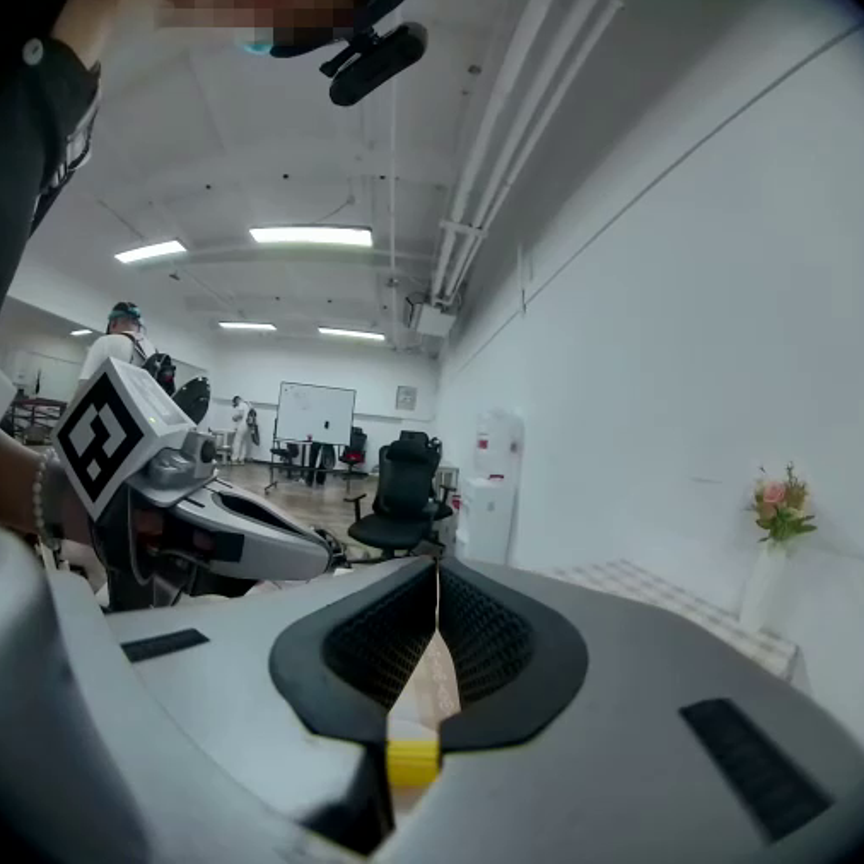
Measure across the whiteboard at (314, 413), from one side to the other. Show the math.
Real span ≈ 84.1 cm
Edges: (312, 440), (318, 385)
Span in the image = √((318 − 312)² + (440 − 385)²) = 55 px
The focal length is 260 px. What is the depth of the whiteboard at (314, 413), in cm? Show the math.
Distance from the camera = focal length × real span ÷ span in the image = 260 × 84.1 ÷ 55 = 397.6 cm
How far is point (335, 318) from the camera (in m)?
4.364
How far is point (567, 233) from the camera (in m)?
1.244
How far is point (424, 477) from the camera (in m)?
2.031
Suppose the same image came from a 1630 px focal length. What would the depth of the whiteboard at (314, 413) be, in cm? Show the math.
Distance from the camera = focal length × real span ÷ span in the image = 1630 × 84.1 ÷ 55 = 2492.4 cm
